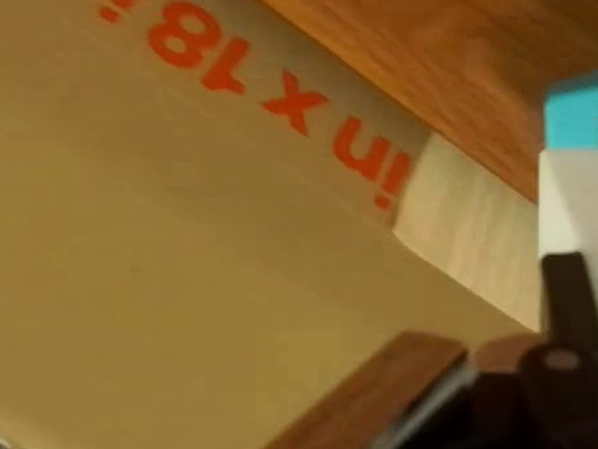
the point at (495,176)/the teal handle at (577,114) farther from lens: the point at (495,176)
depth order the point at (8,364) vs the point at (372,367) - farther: the point at (8,364)
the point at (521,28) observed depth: 13.2 inches
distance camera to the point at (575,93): 11.2 inches
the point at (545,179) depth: 7.5 inches
